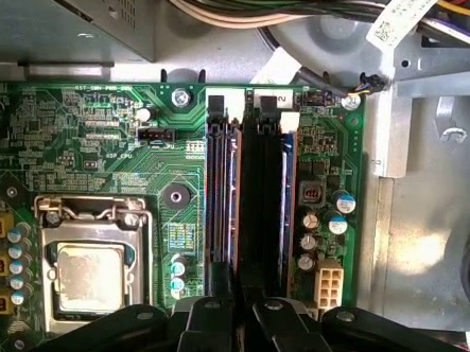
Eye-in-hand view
Question: Let me know whether the square silver processor socket located at (89, 282) exceeds 0.67 inches in width. Answer yes or no.
Answer: yes

Question: How far back from the lens is the square silver processor socket located at (89, 282)?
Answer: about 7.5 inches

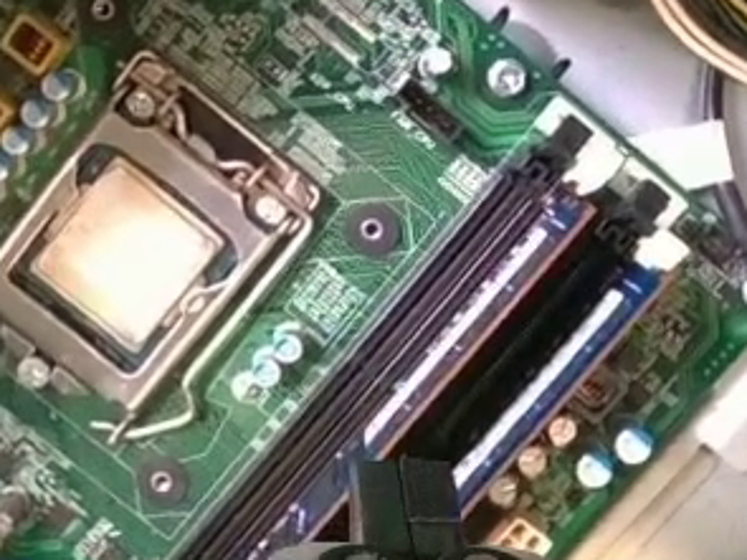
Question: Let me know whether the processor socket located at (170, 219) exceeds 1 inch in width. Answer yes or no.
Answer: yes

Question: How far back from the lens is the processor socket located at (170, 219)?
Answer: about 8.5 inches

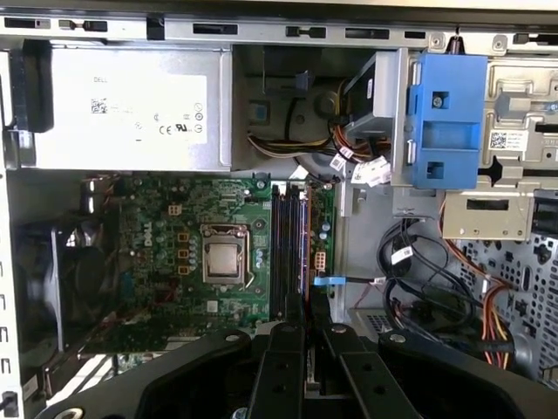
Question: How far back from the lens is the processor socket located at (223, 240)?
Answer: about 14.8 inches

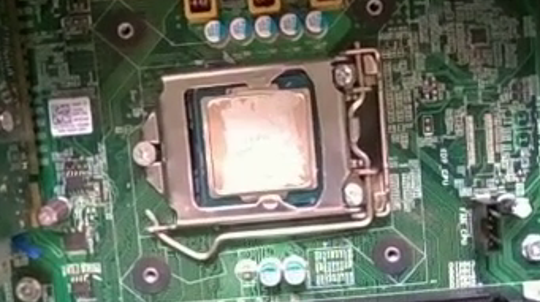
Question: How far back from the lens is the processor socket located at (276, 147)?
Answer: about 7.3 inches

